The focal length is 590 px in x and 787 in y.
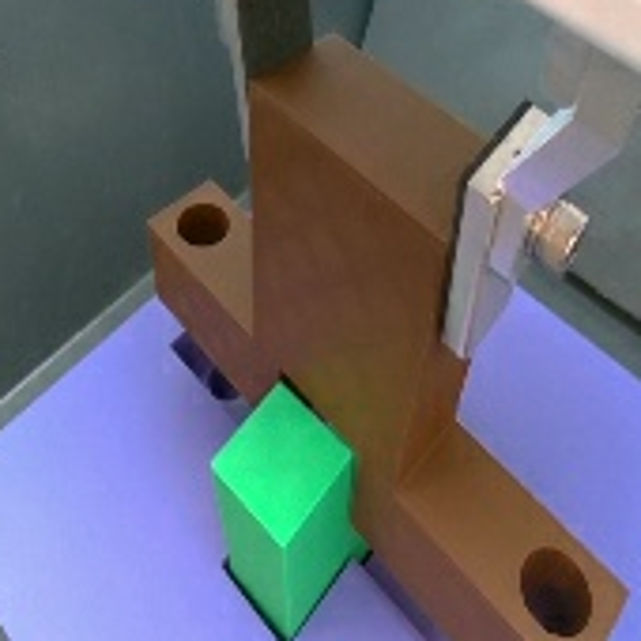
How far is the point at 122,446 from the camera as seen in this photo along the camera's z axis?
0.774 ft

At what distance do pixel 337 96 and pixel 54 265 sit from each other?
22.9 centimetres

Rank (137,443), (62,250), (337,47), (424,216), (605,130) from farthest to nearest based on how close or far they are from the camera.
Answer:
(62,250), (137,443), (337,47), (424,216), (605,130)

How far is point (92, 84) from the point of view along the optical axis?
1.001 ft

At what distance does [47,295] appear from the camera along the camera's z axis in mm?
316

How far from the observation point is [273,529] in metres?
0.162

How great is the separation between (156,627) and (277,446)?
73mm

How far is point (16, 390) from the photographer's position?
12.34 inches

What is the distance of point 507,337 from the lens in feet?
0.870

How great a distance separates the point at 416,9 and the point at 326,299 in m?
0.304

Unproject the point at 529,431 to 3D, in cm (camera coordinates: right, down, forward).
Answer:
(8.7, 3.5, 24.1)

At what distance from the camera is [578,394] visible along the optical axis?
0.820 ft

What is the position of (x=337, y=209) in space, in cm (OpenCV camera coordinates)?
(0.4, -1.9, 13.3)

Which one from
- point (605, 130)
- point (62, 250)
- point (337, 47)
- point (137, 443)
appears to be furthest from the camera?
point (62, 250)

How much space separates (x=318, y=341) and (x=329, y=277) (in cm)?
2.0

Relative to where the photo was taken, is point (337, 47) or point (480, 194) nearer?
point (480, 194)

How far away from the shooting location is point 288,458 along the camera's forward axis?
172 mm

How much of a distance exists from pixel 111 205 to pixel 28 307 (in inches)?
2.36

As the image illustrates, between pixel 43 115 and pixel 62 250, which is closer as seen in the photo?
pixel 43 115

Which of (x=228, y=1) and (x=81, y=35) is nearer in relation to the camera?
(x=228, y=1)

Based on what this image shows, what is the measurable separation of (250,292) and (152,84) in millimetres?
171

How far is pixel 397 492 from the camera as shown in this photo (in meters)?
0.165

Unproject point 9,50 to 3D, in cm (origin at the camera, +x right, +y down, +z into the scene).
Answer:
(-14.3, -9.3, 27.4)
